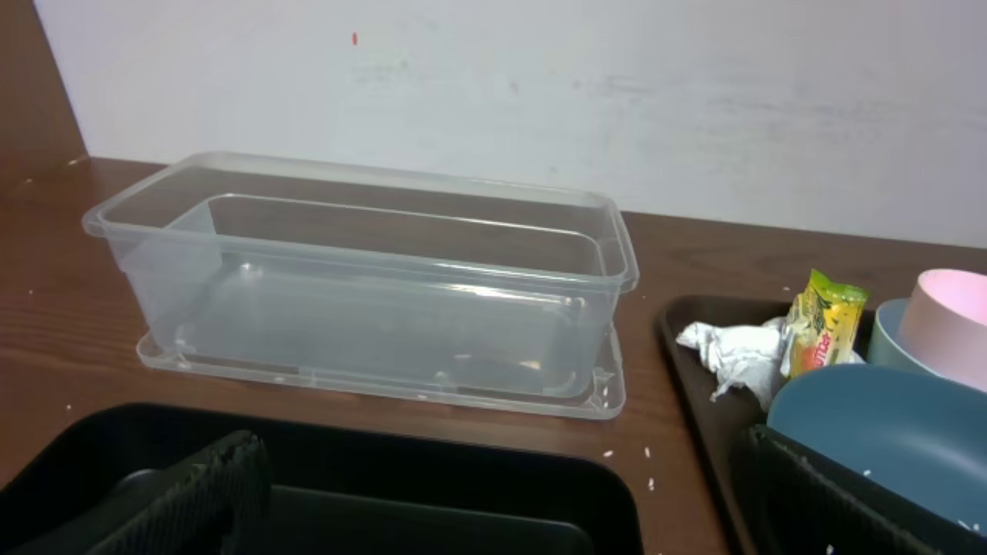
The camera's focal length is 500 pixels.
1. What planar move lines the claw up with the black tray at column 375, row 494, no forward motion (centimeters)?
6.3 centimeters to the left; 14.3 centimeters down
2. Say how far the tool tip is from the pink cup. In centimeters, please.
34.7 centimeters
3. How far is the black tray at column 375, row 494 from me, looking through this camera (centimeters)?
25.9 centimeters
